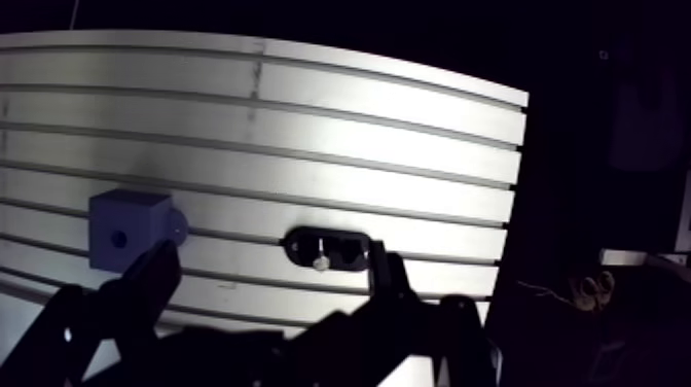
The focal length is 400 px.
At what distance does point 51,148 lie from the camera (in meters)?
0.385

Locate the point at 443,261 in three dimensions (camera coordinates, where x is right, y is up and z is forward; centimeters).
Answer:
(12.6, -7.1, 47.2)

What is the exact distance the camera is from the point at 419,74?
0.427 metres

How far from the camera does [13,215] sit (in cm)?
39.0

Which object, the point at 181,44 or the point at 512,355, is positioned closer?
the point at 181,44

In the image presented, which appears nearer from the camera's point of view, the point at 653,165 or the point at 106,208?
the point at 106,208

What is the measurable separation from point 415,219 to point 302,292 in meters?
0.157

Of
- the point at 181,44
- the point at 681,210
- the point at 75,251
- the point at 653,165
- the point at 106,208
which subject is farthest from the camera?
the point at 681,210

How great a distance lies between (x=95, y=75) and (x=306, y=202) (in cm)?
29.8

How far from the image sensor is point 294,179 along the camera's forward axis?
430mm

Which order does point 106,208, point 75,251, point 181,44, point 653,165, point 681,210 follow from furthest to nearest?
1. point 681,210
2. point 653,165
3. point 75,251
4. point 181,44
5. point 106,208

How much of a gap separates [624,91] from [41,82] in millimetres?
1469

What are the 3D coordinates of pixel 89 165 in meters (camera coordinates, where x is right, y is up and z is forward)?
(-0.298, 0.046, 0.396)

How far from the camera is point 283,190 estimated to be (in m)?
0.430

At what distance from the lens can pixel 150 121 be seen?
399 mm

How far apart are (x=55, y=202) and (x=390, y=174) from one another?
415 mm

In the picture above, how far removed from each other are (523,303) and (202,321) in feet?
5.066

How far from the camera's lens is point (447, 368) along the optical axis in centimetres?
9.1

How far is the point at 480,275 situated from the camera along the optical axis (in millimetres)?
479

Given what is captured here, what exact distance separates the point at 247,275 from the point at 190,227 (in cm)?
8.5

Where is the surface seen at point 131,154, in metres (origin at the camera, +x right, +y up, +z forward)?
(-0.240, 0.056, 0.402)

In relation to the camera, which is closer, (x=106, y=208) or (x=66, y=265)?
(x=106, y=208)

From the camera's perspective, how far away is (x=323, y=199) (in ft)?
1.435
